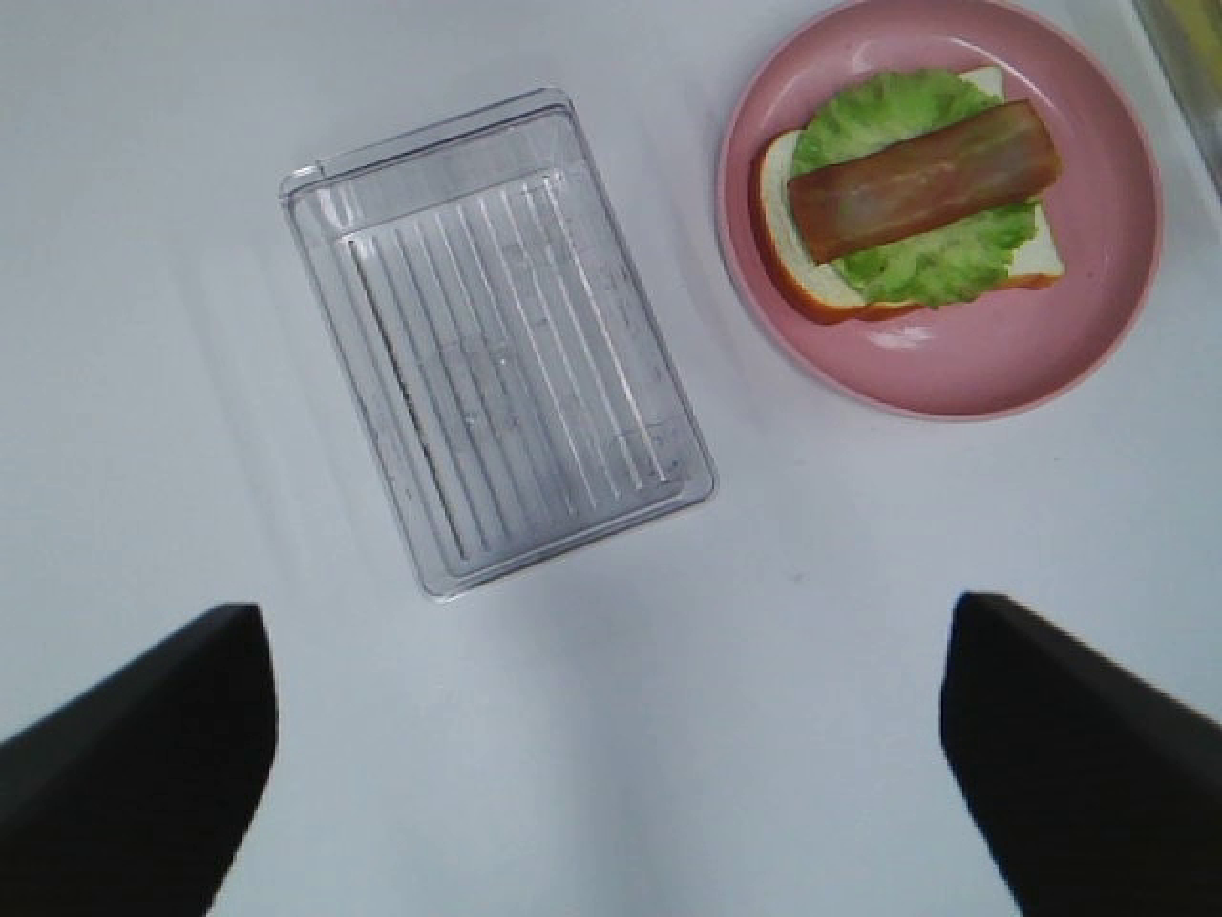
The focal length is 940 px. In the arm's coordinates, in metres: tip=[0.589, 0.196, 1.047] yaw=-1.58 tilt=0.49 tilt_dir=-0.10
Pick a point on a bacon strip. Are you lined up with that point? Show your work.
Bacon strip: at (961, 170)
Where the gripper would land: (558, 568)
Offset right in the picture ≈ 0.180 m
Offset up in the picture ≈ 0.184 m
Picture right, in the arm's axes = (cos(yaw), sin(yaw)) = (cos(-1.58), sin(-1.58)) = (-0.009, -1.000)
Picture up, in the arm's axes = (-sin(yaw), cos(yaw)) = (1.000, -0.009)
Move = offset right × picture right + offset up × picture up = 0.180 × (-0.009, -1.000) + 0.184 × (1.000, -0.009) = (0.182, -0.182) m
Goal = tip + move = (0.589, 0.196) + (0.182, -0.182) = (0.771, 0.014) m
Distance to move = √(0.182² + (-0.182)²) = 0.257 m
Lined up (within 0.02 m)? 0.257 ≥ 0.02, so no
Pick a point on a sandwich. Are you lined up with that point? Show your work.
Sandwich: at (892, 209)
Where the gripper would land: (558, 568)
Offset right in the picture ≈ 0.148 m
Offset up in the picture ≈ 0.164 m
Picture right, in the arm's axes = (cos(yaw), sin(yaw)) = (cos(-1.58), sin(-1.58)) = (-0.009, -1.000)
Picture up, in the arm's axes = (-sin(yaw), cos(yaw)) = (1.000, -0.009)
Move = offset right × picture right + offset up × picture up = 0.148 × (-0.009, -1.000) + 0.164 × (1.000, -0.009) = (0.163, -0.149) m
Goal = tip + move = (0.589, 0.196) + (0.163, -0.149) = (0.752, 0.047) m
Distance to move = √(0.163² + (-0.149)²) = 0.221 m
Lined up (within 0.02 m)? 0.221 ≥ 0.02, so no
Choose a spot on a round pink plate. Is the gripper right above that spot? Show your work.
Round pink plate: at (995, 354)
Where the gripper would land: (558, 568)
Offset right in the picture ≈ 0.208 m
Offset up in the picture ≈ 0.105 m
Picture right, in the arm's axes = (cos(yaw), sin(yaw)) = (cos(-1.58), sin(-1.58)) = (-0.009, -1.000)
Picture up, in the arm's axes = (-sin(yaw), cos(yaw)) = (1.000, -0.009)
Move = offset right × picture right + offset up × picture up = 0.208 × (-0.009, -1.000) + 0.105 × (1.000, -0.009) = (0.103, -0.209) m
Goal = tip + move = (0.589, 0.196) + (0.103, -0.209) = (0.692, -0.013) m
Distance to move = √(0.103² + (-0.209)²) = 0.233 m
Lined up (within 0.02 m)? 0.233 ≥ 0.02, so no
